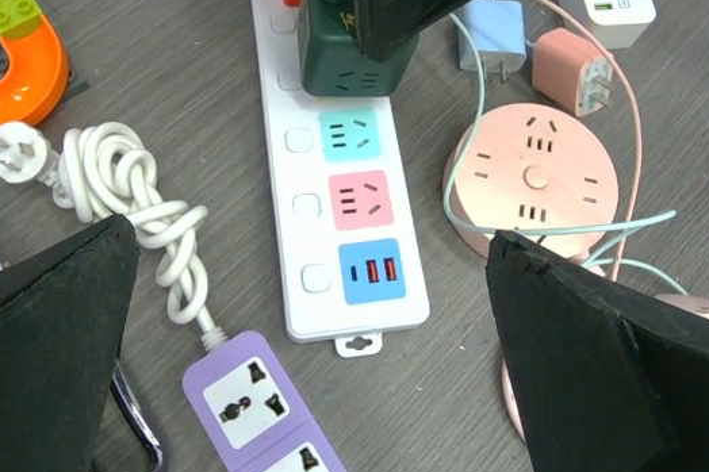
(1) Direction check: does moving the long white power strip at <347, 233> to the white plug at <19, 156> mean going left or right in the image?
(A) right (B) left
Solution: (B)
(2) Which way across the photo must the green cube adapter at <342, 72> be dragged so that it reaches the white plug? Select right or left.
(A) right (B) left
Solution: (B)
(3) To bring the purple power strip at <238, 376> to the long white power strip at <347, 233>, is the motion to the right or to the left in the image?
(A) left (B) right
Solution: (B)
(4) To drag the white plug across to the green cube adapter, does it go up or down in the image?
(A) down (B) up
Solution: (B)
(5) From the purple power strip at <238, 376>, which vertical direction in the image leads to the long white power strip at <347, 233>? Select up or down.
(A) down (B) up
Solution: (B)
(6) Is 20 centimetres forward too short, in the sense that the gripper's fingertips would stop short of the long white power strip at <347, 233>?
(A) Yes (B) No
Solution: (B)
